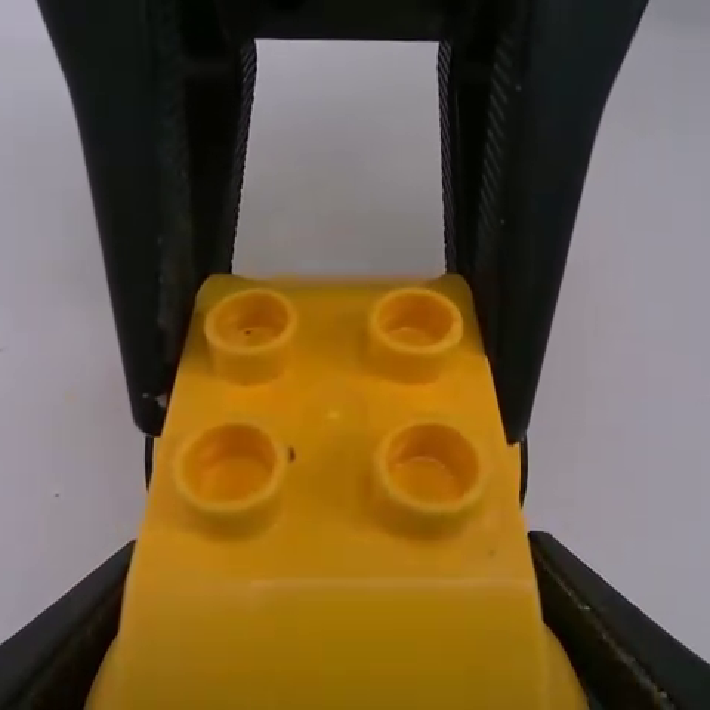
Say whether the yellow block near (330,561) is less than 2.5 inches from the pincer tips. Yes.
